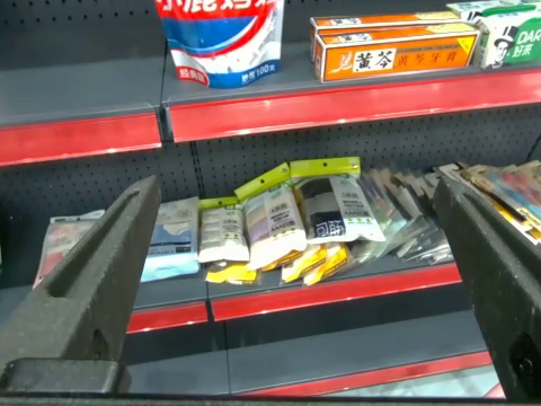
Operator: Depth of the packets at (281, 220) from the viewer? Tell me briefly.
Robot: The packets at (281, 220) has a depth from the camera of 734 millimetres.
Operator: What is the depth value of point (346, 197)? Tell me briefly.
Robot: Point (346, 197) sits 749 millimetres from the camera.
Operator: I'm checking: point (219, 303) further than 390 millimetres from the camera? True or false?
Robot: True
Operator: Assess if point (345, 32) is at a larger distance from the camera than point (348, 165). True or false?
Robot: False
Operator: how far away is point (370, 293) from the camera in this shot
Tell me briefly.
Robot: In camera coordinates, point (370, 293) has a depth of 725 millimetres.
